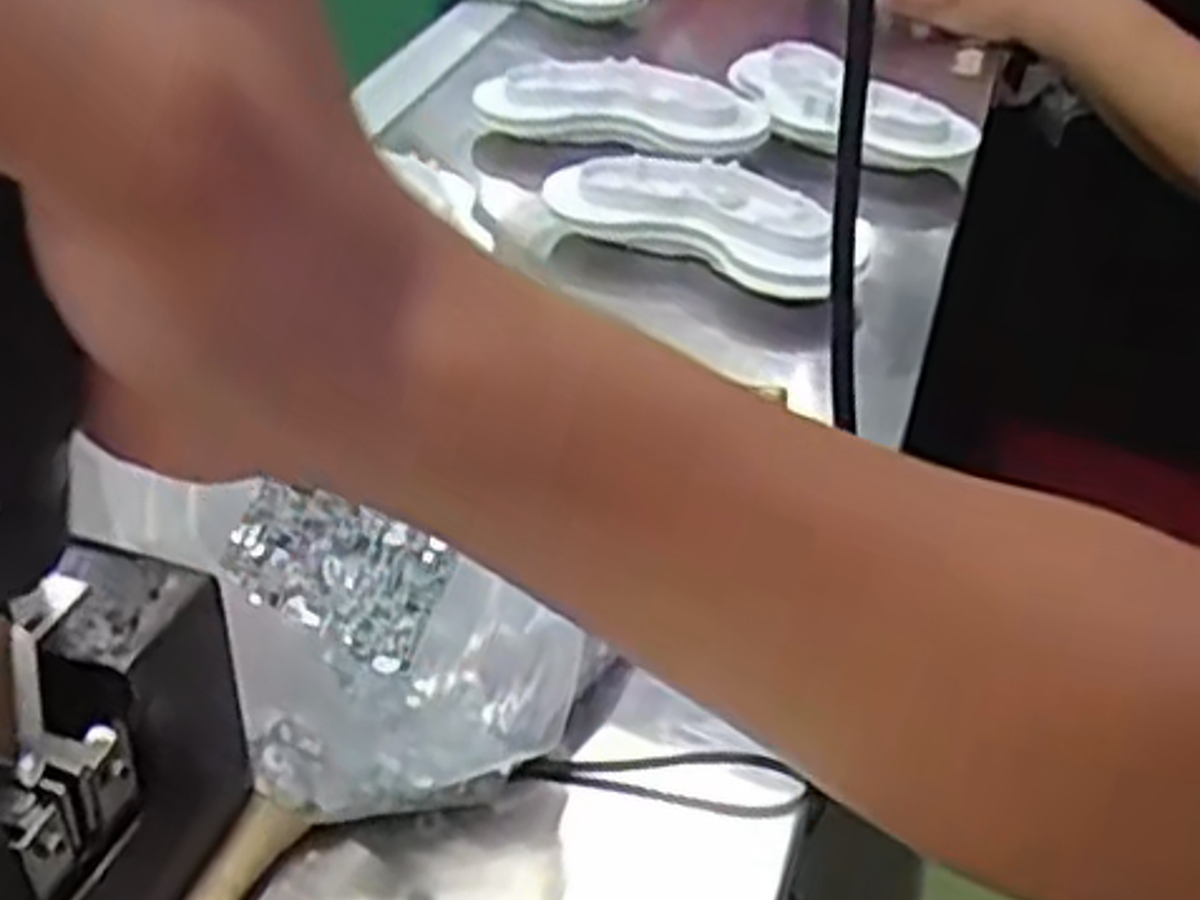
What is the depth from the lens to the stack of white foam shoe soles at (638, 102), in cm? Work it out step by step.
Opposite edges: (474, 89), (769, 119)
Real span across the view ≈ 15.5 cm
Span in the image = √((769 - 474)² + (119 - 89)²) = 297 px
Focal length ≈ 1420 px
Distance from the camera = focal length · real span / span in the image = 1420 · 15.5 / 297 = 74.1 cm
